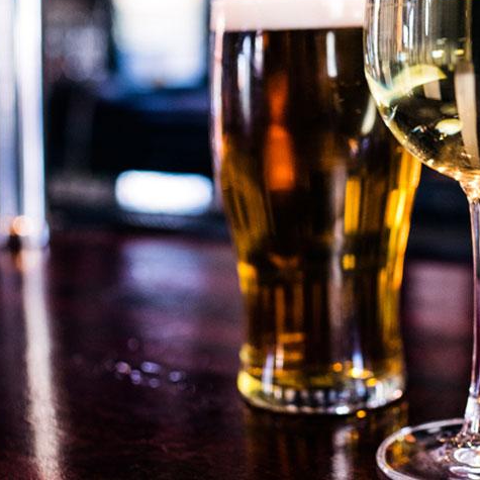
the pint glass of beer near (310,202) depth value:
77.7 centimeters.
real distance the beer foam head near (288,11) to the pint glass of beer near (310,202):
7.8 centimeters.
